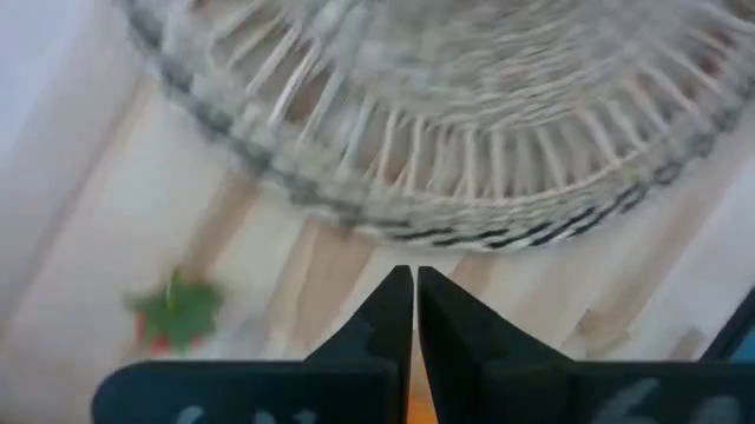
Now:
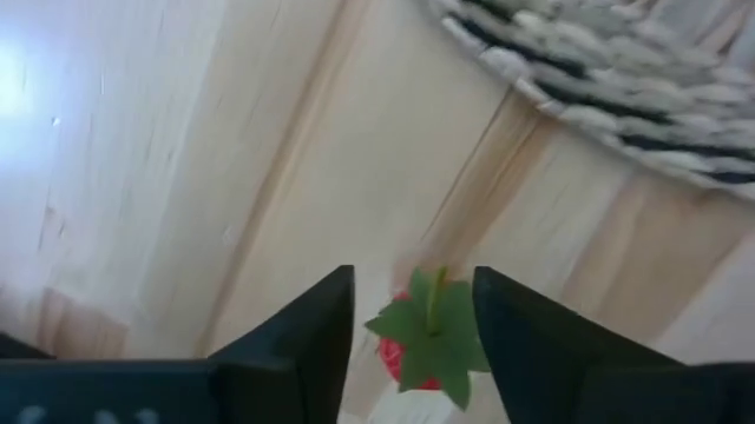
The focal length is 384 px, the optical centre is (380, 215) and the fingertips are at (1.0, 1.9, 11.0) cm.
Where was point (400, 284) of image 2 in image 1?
[163, 280]
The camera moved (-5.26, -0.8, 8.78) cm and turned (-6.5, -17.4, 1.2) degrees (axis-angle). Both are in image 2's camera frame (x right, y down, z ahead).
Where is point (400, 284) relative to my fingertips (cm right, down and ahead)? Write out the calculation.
Same point in image 1: (163, 280)
Lens distortion: small
With the camera's turn undone = (163, 280) rotated by (6.5, 17.4, -1.2) degrees = (300, 234)
Disparity in x = 300 - 400 = -100 px
Pixels from centre = 300 - 380 = -80 px
Depth = (focal length * move right - pixels from centre * move ahead) / disparity = (384 * (-5.26) - (-80) * 8.78) / (-100) = (-2019.84 - (-702.4)) / (-100) = -1317.44 / (-100) = 13.2 cm
Right of the camera = (x - centre x) * depth / focal length = (400 - 380) * 13.2 / 384 = 0.7 cm
Down from the camera = (y - centre y) * depth / focal length = (284 - 215) * 13.2 / 384 = 2.4 cm
From the fingertips = (right, down, depth) - fingertips = (0.7, 2.4, 13.2) - (1.0, 1.9, 11.0) = (-0.3, 0.5, 2.2) cm
Is that point where the fingertips would close? no
